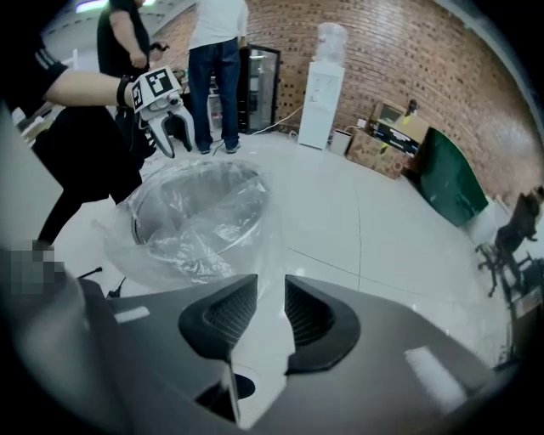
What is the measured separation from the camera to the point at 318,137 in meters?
1.188

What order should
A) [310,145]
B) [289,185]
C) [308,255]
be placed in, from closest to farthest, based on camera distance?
1. [308,255]
2. [289,185]
3. [310,145]

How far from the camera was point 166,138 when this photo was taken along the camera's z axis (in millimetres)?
205

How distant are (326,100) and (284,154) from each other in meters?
0.681

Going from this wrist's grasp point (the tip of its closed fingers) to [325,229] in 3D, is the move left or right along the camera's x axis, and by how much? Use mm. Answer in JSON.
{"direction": "right", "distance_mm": 248}

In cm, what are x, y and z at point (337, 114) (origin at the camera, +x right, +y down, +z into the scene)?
(80.0, -120.9, 123.7)

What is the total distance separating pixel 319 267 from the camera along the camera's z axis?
43.3cm

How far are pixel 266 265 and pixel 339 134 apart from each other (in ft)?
4.628

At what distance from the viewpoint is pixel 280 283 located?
1.276 feet

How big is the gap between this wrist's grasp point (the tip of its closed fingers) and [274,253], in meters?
0.365

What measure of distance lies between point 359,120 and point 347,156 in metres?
0.576

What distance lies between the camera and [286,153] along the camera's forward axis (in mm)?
1093

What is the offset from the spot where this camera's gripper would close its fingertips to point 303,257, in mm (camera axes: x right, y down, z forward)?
(124, 116, 349)

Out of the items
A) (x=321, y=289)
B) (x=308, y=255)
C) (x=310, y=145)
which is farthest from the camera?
(x=310, y=145)

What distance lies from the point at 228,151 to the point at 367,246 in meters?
1.175

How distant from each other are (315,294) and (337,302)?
15mm

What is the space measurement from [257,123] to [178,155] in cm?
103.8

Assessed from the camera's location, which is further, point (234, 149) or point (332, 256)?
point (234, 149)

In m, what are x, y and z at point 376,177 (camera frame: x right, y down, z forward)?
(1.004, -0.335, 1.009)

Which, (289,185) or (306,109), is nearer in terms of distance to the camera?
(289,185)

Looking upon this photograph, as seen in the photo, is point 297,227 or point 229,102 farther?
point 229,102

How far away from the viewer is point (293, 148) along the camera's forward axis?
1211 mm

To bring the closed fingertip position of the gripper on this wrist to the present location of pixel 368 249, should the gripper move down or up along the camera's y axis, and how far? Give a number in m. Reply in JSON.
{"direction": "down", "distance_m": 0.114}

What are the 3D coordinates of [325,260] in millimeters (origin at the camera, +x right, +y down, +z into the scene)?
(204, 183, 452)

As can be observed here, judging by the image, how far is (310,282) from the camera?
89 mm

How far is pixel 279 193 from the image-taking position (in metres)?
0.694

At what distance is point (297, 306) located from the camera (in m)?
0.085
